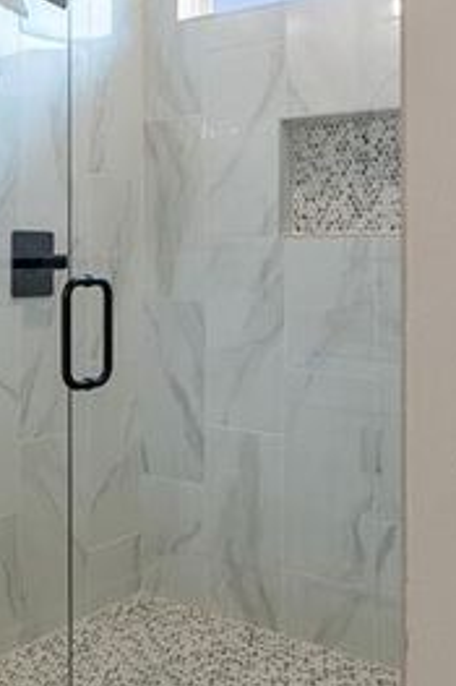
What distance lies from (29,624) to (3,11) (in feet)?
5.39

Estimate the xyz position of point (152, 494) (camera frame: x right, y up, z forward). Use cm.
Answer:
(-23, -45, 286)

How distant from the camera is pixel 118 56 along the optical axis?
2.58m

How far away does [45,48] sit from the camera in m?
2.40

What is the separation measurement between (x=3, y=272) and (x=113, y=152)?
0.49 meters

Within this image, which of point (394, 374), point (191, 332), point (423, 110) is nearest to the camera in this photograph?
point (423, 110)

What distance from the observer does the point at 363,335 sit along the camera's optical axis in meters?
2.49

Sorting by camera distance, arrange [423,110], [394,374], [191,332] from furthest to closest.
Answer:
[191,332] > [394,374] > [423,110]

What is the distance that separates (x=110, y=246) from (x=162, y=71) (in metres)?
0.54

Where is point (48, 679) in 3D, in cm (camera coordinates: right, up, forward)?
(-46, -85, 246)

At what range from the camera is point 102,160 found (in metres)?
2.60

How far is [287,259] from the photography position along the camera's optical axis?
263cm

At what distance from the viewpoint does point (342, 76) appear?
2.45 m

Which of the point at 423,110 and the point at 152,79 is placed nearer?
the point at 423,110

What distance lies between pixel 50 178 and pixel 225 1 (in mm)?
749

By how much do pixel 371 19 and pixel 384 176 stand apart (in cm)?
41

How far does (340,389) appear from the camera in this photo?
2.54 m

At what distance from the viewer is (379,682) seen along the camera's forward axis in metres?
2.44

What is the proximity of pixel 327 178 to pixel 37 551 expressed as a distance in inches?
50.4

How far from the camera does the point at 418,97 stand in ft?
4.17

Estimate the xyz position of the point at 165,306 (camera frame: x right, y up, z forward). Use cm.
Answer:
(-19, 11, 280)

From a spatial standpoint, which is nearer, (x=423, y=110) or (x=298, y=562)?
(x=423, y=110)
